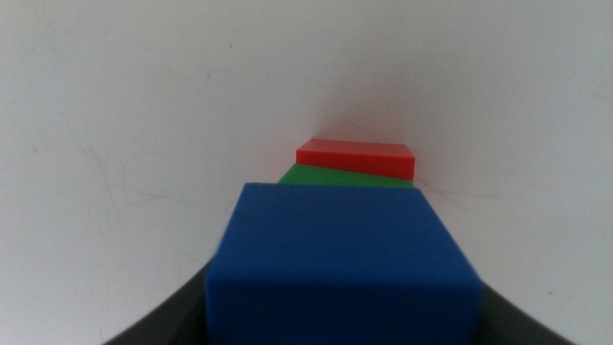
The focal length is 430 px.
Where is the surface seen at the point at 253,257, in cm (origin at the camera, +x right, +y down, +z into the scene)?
(-1.2, 2.0, 10.1)

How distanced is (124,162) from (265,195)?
15.8cm

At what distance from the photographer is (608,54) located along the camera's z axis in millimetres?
214

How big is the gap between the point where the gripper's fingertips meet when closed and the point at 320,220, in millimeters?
18

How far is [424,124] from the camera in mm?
231

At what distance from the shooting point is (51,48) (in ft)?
0.818

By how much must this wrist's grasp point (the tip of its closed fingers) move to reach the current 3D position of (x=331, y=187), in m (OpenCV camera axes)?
(0.002, -0.026, 0.023)

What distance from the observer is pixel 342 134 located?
237 mm

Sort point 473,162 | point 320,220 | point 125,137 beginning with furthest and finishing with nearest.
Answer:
point 125,137 → point 473,162 → point 320,220

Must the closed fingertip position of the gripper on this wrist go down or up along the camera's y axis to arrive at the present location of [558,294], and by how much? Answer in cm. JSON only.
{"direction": "down", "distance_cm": 3.6}

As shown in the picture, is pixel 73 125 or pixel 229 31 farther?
pixel 73 125

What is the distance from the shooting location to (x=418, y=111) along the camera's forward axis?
0.755 feet

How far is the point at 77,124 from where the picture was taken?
25.6 cm

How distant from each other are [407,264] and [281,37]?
163 mm

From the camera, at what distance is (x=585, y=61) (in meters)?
0.216

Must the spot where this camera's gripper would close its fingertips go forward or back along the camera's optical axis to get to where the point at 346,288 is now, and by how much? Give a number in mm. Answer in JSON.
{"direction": "back", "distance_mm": 22}

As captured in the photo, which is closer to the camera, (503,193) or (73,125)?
(503,193)

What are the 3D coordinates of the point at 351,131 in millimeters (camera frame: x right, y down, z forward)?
(25, -22, 236)

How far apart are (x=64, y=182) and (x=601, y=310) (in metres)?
0.319

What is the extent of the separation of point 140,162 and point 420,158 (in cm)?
16.1

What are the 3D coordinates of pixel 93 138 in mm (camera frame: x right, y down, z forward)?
(-126, -20, 257)

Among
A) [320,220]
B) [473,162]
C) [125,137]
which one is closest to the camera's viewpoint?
[320,220]

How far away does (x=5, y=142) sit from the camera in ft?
0.869

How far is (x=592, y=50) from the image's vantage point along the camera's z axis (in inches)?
8.43

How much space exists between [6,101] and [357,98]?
0.209m

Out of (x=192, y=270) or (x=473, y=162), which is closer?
(x=473, y=162)

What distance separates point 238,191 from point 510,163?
0.149 metres
